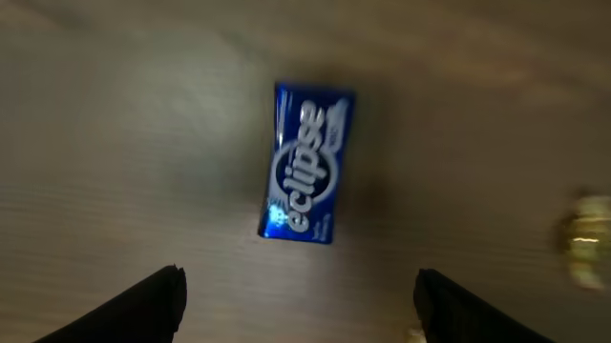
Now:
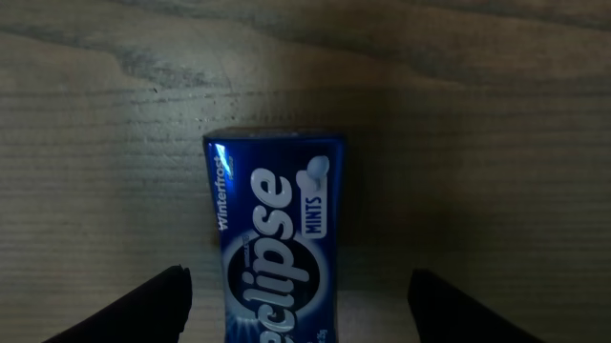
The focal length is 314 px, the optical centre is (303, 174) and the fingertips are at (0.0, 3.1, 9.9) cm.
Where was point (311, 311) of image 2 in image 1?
[323, 198]
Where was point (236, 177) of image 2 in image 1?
[292, 106]
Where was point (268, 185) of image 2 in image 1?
[311, 113]
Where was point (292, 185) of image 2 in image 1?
[324, 114]
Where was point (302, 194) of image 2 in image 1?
[329, 121]
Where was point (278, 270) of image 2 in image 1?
[307, 167]
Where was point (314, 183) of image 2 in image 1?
[337, 115]
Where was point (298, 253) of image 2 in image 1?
[321, 158]
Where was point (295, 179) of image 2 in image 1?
[327, 111]
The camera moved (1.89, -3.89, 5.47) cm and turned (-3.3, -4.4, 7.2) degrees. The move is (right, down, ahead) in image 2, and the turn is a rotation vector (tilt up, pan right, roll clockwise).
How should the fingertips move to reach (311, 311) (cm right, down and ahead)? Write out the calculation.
Match in image 1: (323, 198)
Lens distortion: small
With the camera's turn undone = (323, 198) rotated by (3.3, 4.4, -7.2) degrees = (349, 176)
Disparity in y = 176 - 311 = -135 px
Pixels from centre = 176 - 174 = 2 px
Depth = (focal length * move down - pixels from centre * move ahead) / disparity = (314 * (-3.89) - 2 * 5.47) / (-135) = (-1221.46 - 10.94) / (-135) = -1232.4 / (-135) = 9.1 cm
Right of the camera = (x - centre x) * depth / focal length = (311 - 303) * 9.1 / 314 = 0.2 cm
Down from the camera = (y - centre y) * depth / focal length = (311 - 174) * 9.1 / 314 = 4.0 cm
Offset = (right, down, depth) - fingertips = (0.2, 4.0, 9.1) - (0.0, 3.1, 9.9) = (0.2, 0.9, -0.8) cm
If I closed now, would that point be between the fingertips? yes
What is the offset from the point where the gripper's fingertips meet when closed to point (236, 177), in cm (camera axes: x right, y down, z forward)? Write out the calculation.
Match in image 1: (292, 106)
Lens distortion: small
With the camera's turn undone = (292, 106) rotated by (3.3, 4.4, -7.2) degrees = (306, 87)
Disparity in y = 87 - 177 = -90 px
Pixels from centre = 87 - 174 = -87 px
Depth = (focal length * move down - pixels from centre * move ahead) / disparity = (314 * (-3.89) - (-87) * 5.47) / (-90) = (-1221.46 - (-475.89)) / (-90) = -745.57 / (-90) = 8.3 cm
Right of the camera = (x - centre x) * depth / focal length = (236 - 303) * 8.3 / 314 = -1.8 cm
Down from the camera = (y - centre y) * depth / focal length = (177 - 174) * 8.3 / 314 = 0.1 cm
Offset = (right, down, depth) - fingertips = (-1.8, 0.1, 8.3) - (0.0, 3.1, 9.9) = (-1.8, -3.0, -1.6) cm
If I closed now, would that point be between the fingertips? no
